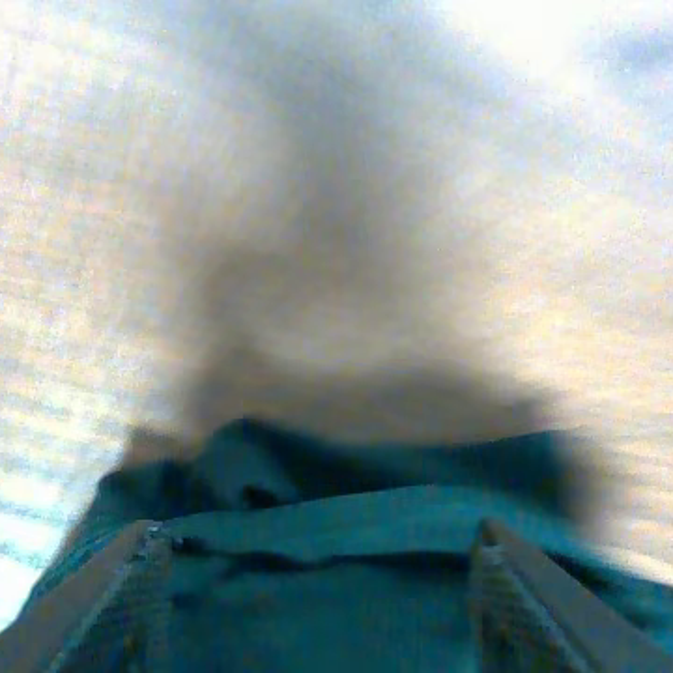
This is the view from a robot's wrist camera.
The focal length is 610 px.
Query: Along the gripper's pointing direction, how far is the fingertip plane from the dark garment near column 322, row 529? A rough figure will do.
Result: Looks like 8 cm.
